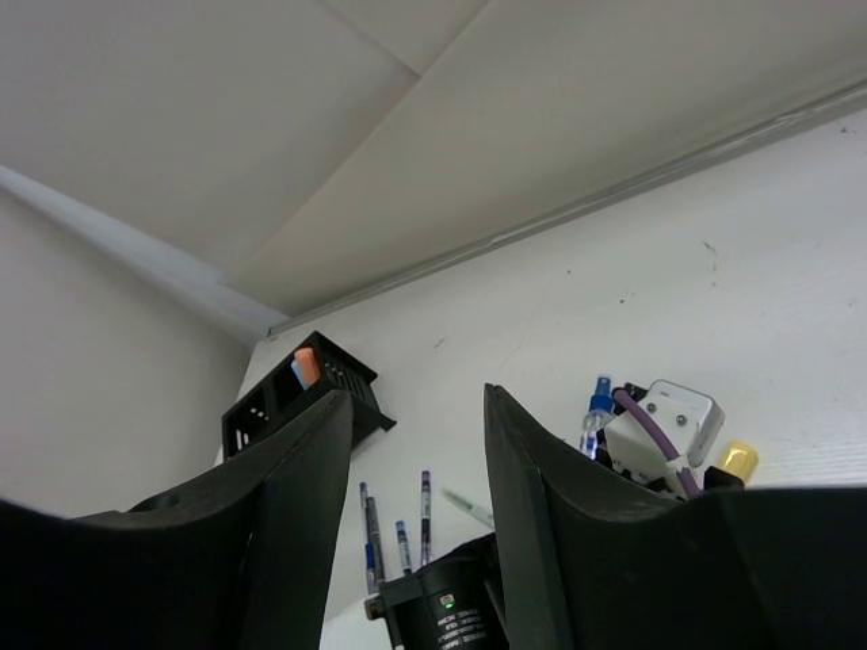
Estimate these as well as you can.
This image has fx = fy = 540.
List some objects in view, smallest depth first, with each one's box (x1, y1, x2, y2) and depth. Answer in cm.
- black plastic device: [366, 535, 509, 650]; 30.3 cm
- orange marker: [294, 348, 320, 386]; 68.2 cm
- black plastic organizer: [222, 332, 396, 459]; 69.7 cm

